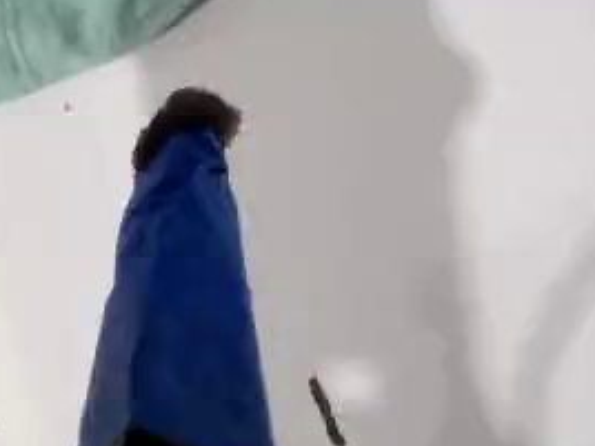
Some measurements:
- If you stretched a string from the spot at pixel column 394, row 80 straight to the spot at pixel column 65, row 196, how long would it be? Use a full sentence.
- distance from the spot at pixel column 394, row 80 to the spot at pixel column 65, row 196 is roughly 89 mm
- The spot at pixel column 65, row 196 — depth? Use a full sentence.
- Looking through the camera, the spot at pixel column 65, row 196 is about 270 mm away.
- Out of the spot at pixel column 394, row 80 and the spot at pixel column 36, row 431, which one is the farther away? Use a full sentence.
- Of the spot at pixel column 394, row 80 and the spot at pixel column 36, row 431, the camera is farther from the spot at pixel column 36, row 431.
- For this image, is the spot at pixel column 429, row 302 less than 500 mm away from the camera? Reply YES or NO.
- YES.
